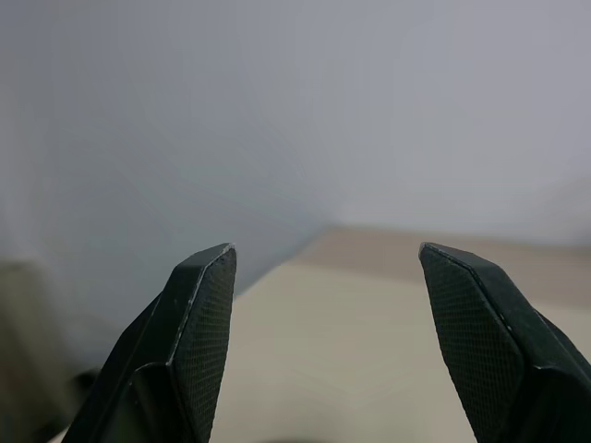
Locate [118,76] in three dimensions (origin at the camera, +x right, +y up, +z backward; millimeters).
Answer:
(-396, 331, -809)

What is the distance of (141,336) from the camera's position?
62 millimetres

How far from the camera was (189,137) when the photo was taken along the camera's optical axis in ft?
2.557

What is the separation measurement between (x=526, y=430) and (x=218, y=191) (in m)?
0.772

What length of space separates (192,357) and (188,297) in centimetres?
1.1

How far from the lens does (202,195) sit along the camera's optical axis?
0.812 metres

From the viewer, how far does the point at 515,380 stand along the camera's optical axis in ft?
0.196

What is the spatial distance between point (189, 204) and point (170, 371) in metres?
0.808

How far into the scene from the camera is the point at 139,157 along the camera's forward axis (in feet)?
2.761

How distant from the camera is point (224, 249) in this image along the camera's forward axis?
9.5 cm

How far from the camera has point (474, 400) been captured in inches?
2.87

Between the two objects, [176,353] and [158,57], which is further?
[158,57]

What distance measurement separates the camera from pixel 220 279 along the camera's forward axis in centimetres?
8.6

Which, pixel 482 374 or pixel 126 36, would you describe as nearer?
pixel 482 374

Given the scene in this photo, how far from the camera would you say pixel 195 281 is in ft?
0.237

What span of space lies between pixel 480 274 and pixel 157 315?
63mm

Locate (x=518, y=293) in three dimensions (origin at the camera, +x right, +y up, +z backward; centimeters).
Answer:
(4.3, -1.4, -6.9)

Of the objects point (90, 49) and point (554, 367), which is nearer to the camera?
point (554, 367)

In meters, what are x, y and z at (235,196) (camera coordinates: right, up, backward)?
(-0.128, 0.059, -0.788)
